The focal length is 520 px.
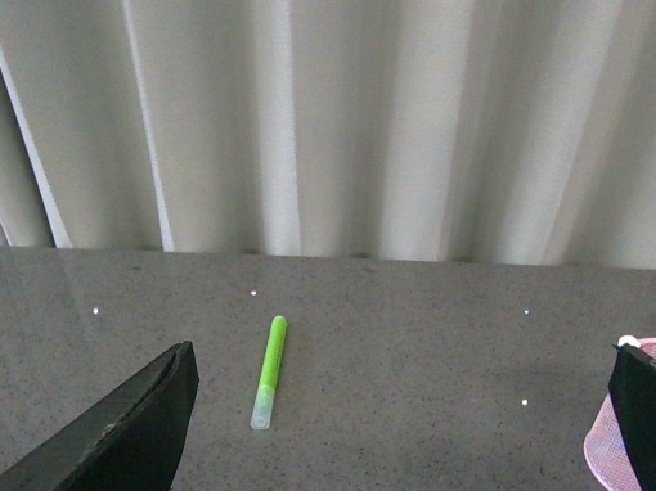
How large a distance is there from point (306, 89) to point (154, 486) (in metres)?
0.495

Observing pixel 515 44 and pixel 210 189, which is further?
pixel 210 189

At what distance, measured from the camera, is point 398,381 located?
47.5cm

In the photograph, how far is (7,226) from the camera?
659mm

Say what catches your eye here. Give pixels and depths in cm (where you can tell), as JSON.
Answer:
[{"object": "lime-green marker", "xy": [269, 370], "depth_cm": 46.8}, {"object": "pink cup", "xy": [610, 454]}]

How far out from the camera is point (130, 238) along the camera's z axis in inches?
27.79

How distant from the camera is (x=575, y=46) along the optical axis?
509 millimetres

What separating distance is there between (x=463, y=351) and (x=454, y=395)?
6.1 cm

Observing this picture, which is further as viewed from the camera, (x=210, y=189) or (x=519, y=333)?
(x=210, y=189)

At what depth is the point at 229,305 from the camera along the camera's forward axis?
0.572m

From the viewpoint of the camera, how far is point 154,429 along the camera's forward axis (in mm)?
83

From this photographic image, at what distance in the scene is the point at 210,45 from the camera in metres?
0.547

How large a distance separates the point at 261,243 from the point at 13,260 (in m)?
0.301

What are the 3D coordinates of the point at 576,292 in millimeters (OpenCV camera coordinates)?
(301, 57, 604)

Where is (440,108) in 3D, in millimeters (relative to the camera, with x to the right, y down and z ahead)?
(120, -146, 545)

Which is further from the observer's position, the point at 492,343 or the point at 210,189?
the point at 210,189

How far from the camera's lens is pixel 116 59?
568mm

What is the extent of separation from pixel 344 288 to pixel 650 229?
40.1cm
